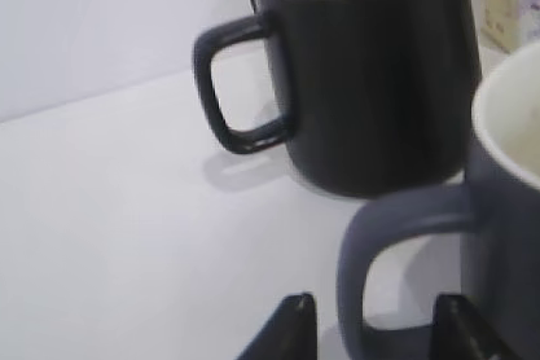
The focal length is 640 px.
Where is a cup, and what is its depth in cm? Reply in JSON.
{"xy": [363, 20], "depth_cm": 21.8}
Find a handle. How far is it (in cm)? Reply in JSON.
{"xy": [386, 354], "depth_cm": 17.0}
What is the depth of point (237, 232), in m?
0.258
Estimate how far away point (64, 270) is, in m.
0.259
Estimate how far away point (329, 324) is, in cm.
21.0
